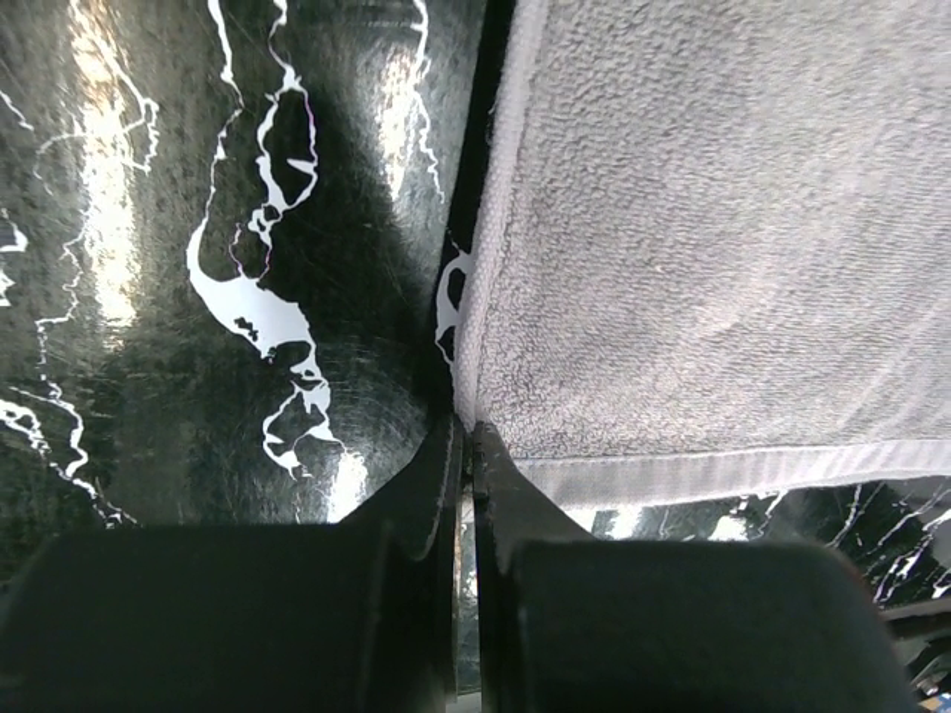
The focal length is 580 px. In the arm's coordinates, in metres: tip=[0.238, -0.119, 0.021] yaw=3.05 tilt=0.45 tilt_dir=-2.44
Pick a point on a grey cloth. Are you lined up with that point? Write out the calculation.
Grey cloth: at (705, 303)
Where the gripper would land: (454, 406)
Offset right in the picture ≈ 0.074 m
Offset up in the picture ≈ 0.023 m
Picture right, in the arm's axes = (cos(yaw), sin(yaw)) = (cos(3.05), sin(3.05)) = (-0.996, 0.091)
Picture up, in the arm's axes = (-sin(yaw), cos(yaw)) = (-0.091, -0.996)
Move = offset right × picture right + offset up × picture up = 0.074 × (-0.996, 0.091) + 0.023 × (-0.091, -0.996) = (-0.076, -0.016) m
New position = tip + move = (0.238, -0.119) + (-0.076, -0.016) = (0.162, -0.135) m
Distance to move = √((-0.076)² + (-0.016)²) = 0.078 m
Lined up (within 0.02 m)? 0.078 ≥ 0.02, so no
